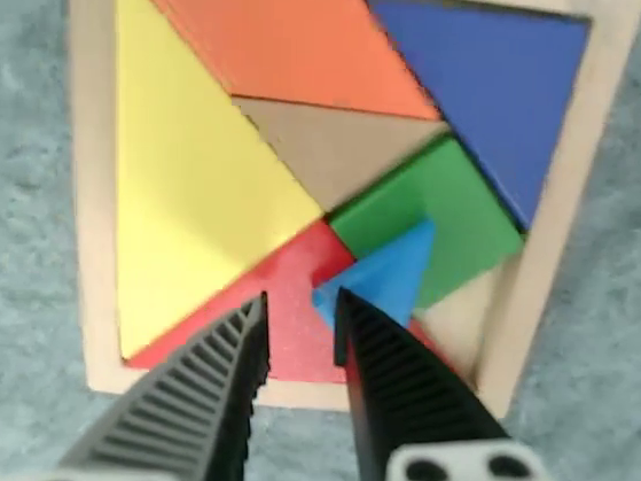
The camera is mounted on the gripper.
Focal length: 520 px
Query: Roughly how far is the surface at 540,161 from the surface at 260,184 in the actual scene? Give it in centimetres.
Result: roughly 6.6 cm
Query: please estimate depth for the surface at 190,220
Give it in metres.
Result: roughly 0.125 m
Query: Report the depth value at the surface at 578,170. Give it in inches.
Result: roughly 4.8 in
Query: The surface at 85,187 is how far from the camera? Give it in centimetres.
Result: roughly 12.3 cm
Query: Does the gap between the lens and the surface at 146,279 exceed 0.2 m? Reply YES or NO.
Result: NO
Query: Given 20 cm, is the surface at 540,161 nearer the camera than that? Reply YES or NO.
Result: YES
